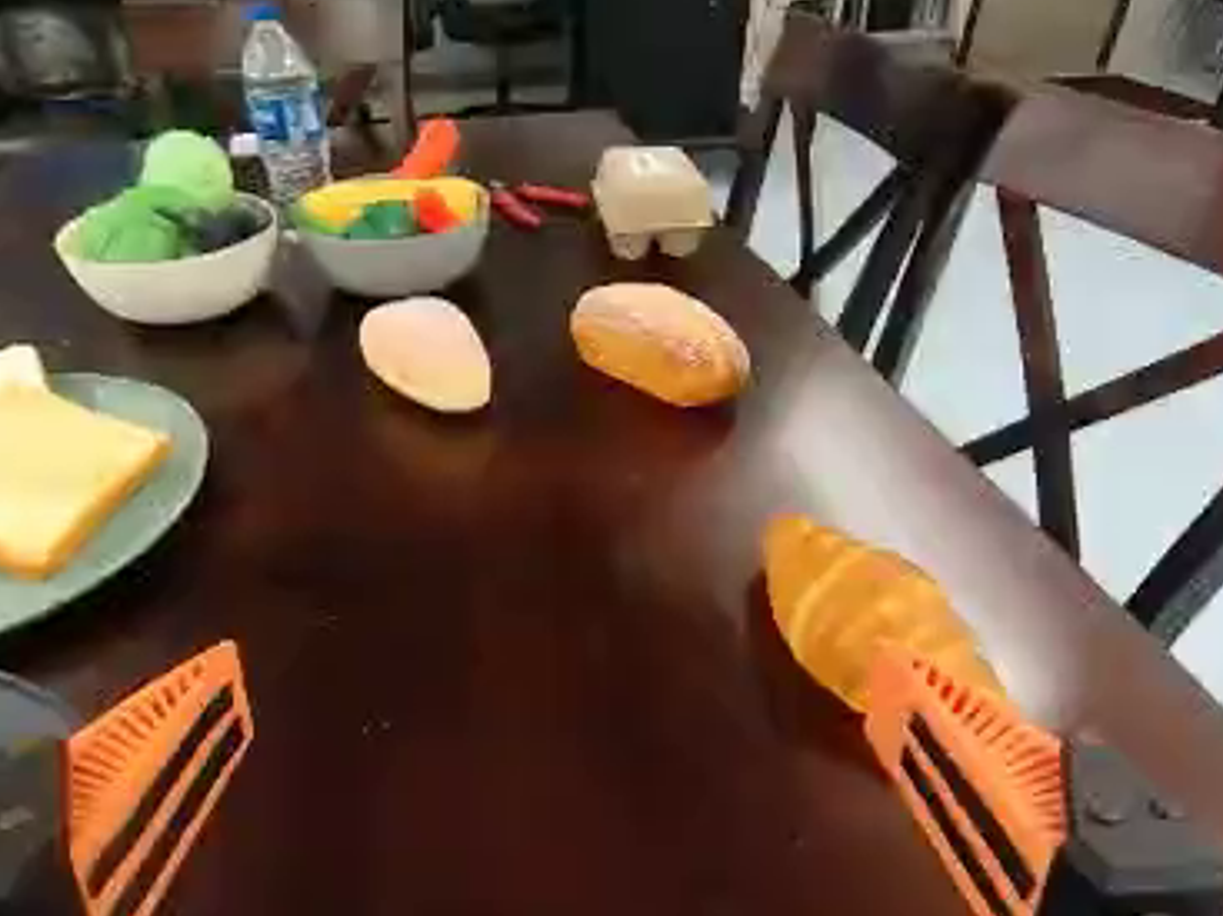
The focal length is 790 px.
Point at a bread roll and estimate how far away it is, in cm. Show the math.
Pixel: (648, 338)
Endpoints: (577, 303), (743, 379)
Span in pixels = sqrt((743 - 577)**2 + (379 - 303)**2) = 183 px
Real span ~ 12.7 cm
Distance = focal length * real span / span in pixels = 790 * 12.7 / 183 = 54.8 cm
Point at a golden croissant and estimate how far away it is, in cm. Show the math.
Pixel: (841, 591)
Endpoints: (826, 683), (916, 568)
Span in pixels = sqrt((916 - 826)**2 + (683 - 568)**2) = 146 px
Real span ~ 6.3 cm
Distance = focal length * real span / span in pixels = 790 * 6.3 / 146 = 34.1 cm
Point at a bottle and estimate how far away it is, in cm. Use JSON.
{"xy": [284, 114], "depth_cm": 67.1}
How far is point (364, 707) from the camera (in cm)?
34.6
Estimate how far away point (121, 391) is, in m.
0.515
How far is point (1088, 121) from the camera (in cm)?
62.3
